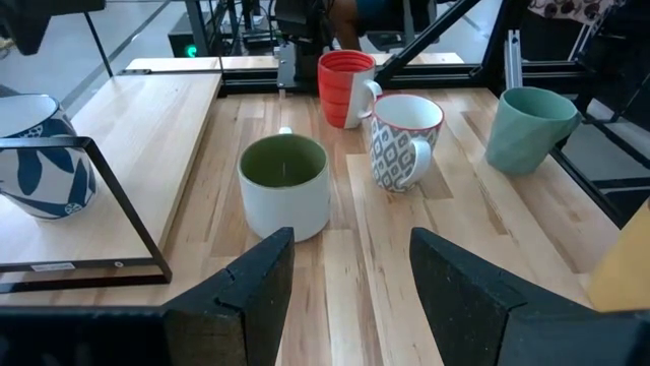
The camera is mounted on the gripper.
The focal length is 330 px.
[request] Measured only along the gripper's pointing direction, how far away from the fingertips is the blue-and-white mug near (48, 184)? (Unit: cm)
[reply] 18.2 cm
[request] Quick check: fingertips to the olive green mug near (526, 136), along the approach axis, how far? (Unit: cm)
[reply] 31.6 cm
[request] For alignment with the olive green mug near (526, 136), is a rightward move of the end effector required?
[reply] yes
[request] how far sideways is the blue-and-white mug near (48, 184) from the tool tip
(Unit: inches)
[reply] left: 10.5 in
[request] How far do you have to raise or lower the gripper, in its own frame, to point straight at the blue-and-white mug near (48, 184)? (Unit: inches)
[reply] down: 1.8 in
